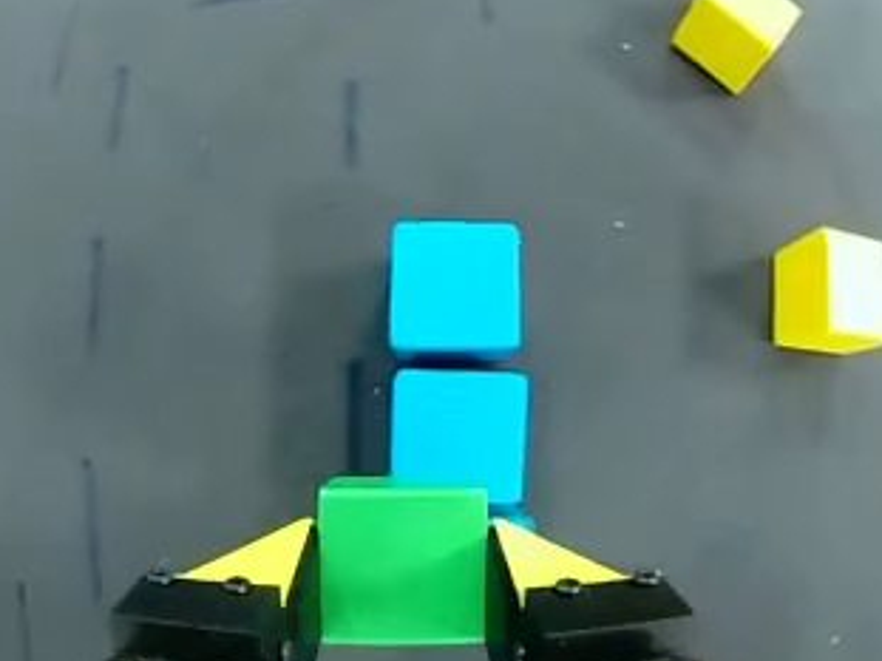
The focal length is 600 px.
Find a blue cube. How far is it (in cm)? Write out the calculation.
Position in the image: (452, 304)
Endpoints: (455, 222), (455, 356)
Size in pixels = 356 − 222 = 134 px
Physical size ≈ 3.1 cm
Depth = focal length × physical size / size in pixels = 600 × 3.1 / 134 = 13.9 cm
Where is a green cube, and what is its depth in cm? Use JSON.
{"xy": [404, 551], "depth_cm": 10.0}
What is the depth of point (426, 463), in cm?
13.0
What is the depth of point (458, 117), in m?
0.179
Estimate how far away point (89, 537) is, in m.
0.157
